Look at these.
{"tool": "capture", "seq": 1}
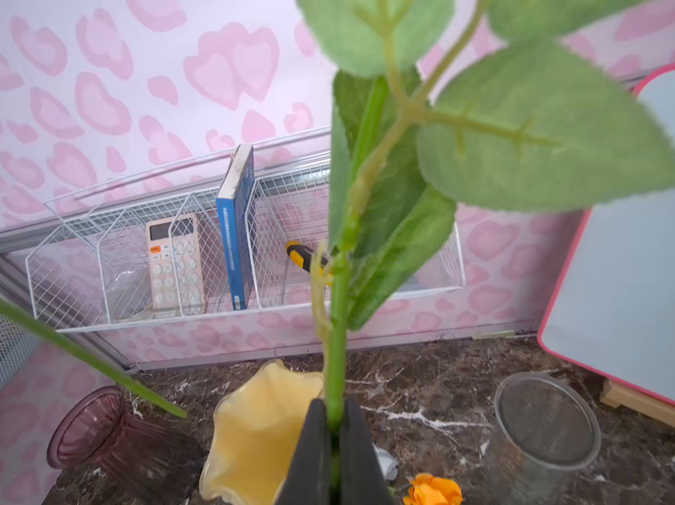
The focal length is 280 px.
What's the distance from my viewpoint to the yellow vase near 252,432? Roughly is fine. 335 mm
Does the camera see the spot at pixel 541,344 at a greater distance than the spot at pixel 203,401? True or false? False
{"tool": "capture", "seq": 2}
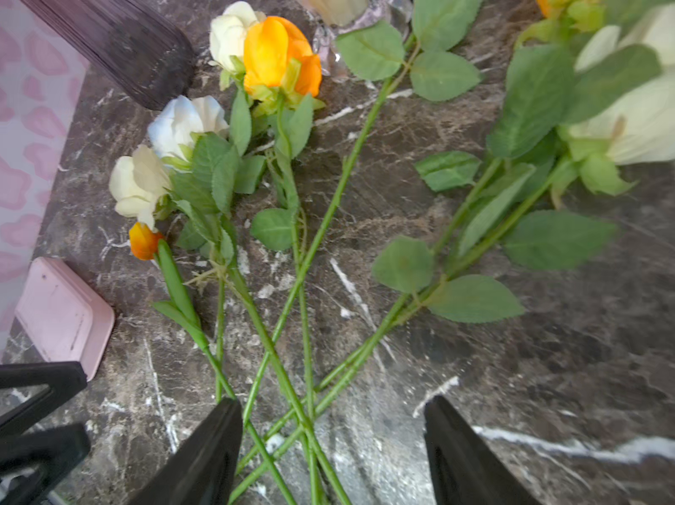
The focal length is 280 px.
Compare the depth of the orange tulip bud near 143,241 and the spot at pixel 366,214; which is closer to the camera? The spot at pixel 366,214
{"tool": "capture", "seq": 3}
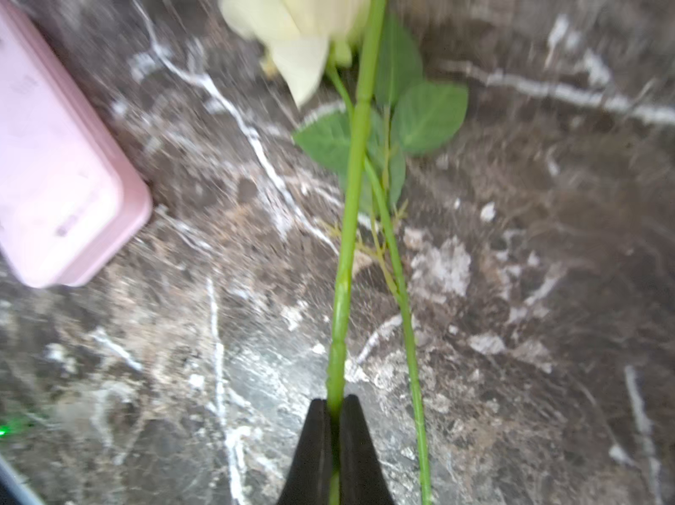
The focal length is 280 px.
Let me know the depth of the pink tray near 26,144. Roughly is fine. 169 mm
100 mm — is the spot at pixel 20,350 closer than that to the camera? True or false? False
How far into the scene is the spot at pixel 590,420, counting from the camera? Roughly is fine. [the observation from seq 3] 154 mm
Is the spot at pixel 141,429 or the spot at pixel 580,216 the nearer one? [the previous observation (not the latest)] The spot at pixel 580,216
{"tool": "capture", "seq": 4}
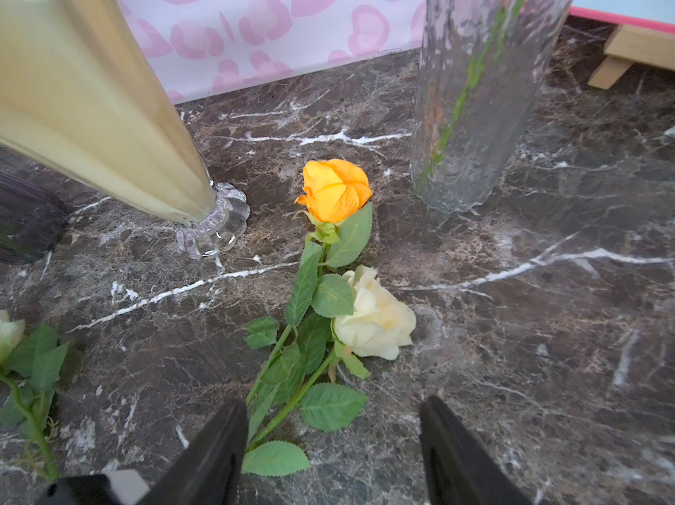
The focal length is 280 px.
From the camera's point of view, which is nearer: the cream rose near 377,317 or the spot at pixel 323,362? The cream rose near 377,317
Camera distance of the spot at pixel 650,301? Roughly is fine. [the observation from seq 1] 352 mm
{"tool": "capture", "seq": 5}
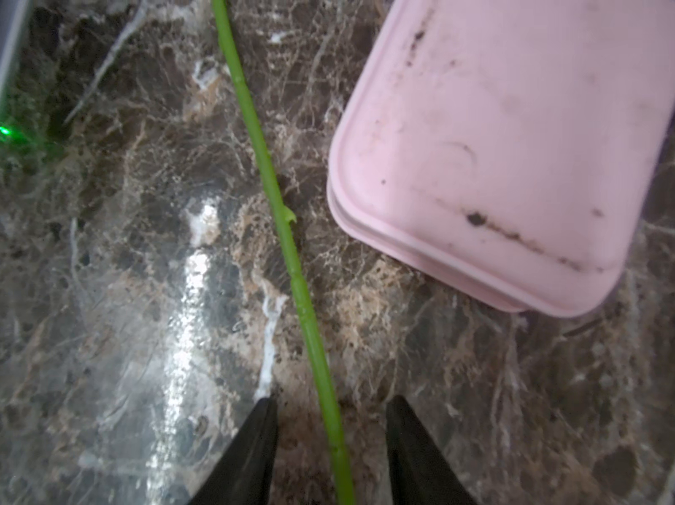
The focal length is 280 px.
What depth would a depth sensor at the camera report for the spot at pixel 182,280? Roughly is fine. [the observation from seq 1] 405 mm
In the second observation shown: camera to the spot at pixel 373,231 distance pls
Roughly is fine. 223 mm
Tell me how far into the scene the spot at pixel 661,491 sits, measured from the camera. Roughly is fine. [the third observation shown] 148 mm
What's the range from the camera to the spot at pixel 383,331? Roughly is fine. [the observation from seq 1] 613 mm
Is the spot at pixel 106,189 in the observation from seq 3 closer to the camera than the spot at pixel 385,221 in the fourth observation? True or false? True
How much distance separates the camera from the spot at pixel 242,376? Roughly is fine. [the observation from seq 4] 256 mm
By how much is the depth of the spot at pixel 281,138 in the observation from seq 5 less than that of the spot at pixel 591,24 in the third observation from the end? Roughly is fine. 59 mm
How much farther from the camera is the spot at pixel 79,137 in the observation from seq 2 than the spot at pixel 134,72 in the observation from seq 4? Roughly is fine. 303 mm
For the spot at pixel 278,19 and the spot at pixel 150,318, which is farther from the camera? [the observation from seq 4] The spot at pixel 278,19
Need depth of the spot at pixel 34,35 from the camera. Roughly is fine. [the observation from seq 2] 487 mm
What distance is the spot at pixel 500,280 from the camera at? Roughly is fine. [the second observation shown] 182 mm
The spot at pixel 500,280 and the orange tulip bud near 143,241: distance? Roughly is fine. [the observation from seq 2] 334 mm
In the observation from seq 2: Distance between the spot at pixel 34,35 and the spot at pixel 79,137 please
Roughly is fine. 192 mm
